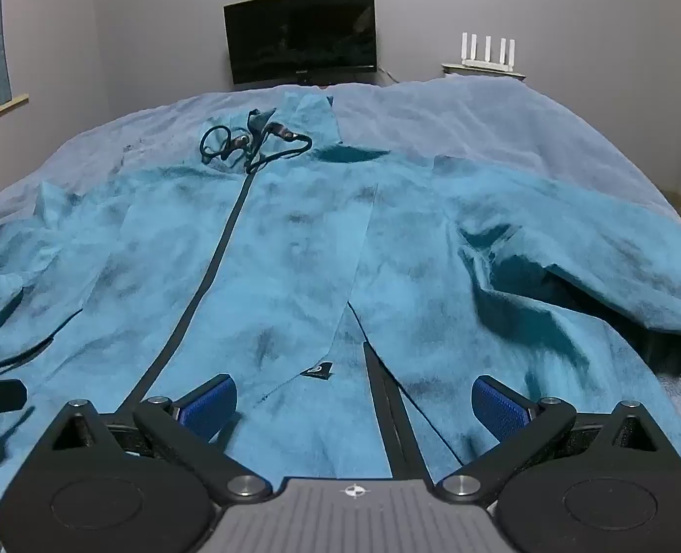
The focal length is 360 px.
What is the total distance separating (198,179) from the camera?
0.473m

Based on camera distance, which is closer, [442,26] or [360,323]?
[360,323]

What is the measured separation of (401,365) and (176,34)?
2344 millimetres

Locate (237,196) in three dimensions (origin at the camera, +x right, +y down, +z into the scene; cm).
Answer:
(-11.7, -9.1, 39.9)

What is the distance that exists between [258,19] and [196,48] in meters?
0.511

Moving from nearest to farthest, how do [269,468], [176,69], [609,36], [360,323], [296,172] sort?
[269,468]
[360,323]
[296,172]
[609,36]
[176,69]

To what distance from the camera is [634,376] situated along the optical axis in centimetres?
13.8

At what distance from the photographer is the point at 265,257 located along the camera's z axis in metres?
0.286

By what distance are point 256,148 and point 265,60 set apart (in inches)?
57.94

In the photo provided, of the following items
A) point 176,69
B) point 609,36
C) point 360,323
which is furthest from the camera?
point 176,69

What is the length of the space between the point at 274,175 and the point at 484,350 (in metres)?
0.318

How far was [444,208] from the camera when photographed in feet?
0.930

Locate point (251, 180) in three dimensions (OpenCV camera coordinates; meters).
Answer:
(-0.104, -0.112, 0.414)

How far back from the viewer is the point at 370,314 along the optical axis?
0.731 feet

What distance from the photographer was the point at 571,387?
0.469ft

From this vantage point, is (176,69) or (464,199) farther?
(176,69)

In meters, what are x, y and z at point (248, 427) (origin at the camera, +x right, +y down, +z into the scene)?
(-0.048, 0.077, 0.174)

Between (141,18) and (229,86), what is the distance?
864 millimetres

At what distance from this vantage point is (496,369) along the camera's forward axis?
0.175 meters

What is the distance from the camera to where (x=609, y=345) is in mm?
152

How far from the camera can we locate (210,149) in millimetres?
543

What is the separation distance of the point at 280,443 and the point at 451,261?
6.13 inches

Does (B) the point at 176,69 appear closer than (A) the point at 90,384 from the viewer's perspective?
No
